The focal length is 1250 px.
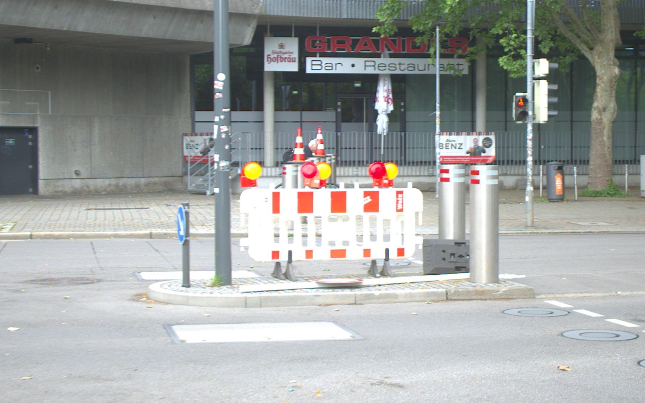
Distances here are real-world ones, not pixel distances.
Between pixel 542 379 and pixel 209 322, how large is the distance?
394 centimetres

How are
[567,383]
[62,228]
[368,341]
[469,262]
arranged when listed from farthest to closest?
[62,228] → [469,262] → [368,341] → [567,383]

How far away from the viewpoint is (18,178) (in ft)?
128

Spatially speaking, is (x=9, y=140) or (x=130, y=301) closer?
(x=130, y=301)

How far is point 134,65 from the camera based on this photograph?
4131 cm

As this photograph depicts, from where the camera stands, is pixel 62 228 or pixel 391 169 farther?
pixel 391 169

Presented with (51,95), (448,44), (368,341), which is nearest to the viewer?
(368,341)

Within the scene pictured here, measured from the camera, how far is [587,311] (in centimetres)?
1279

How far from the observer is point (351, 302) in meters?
12.9

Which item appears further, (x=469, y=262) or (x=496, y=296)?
(x=469, y=262)

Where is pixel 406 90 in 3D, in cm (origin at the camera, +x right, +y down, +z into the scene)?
(285, -375, 4244)

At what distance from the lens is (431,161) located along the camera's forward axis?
133 ft

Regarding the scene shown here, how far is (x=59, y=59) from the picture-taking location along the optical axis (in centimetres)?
3933

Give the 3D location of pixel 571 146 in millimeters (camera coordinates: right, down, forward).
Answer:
(9083, -1999, 45801)

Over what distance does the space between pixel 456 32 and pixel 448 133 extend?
3.84 metres

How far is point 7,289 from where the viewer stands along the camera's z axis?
48.5ft

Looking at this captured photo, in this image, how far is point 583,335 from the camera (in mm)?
11219

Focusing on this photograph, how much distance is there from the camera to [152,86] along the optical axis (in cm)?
4180

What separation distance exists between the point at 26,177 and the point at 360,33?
39.6 feet

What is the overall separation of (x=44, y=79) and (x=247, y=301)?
91.5ft

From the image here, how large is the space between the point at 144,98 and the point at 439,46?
9.98 metres

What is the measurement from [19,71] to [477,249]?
86.9 feet

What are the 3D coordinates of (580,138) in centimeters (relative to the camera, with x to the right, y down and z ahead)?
(942, -230, 4579)
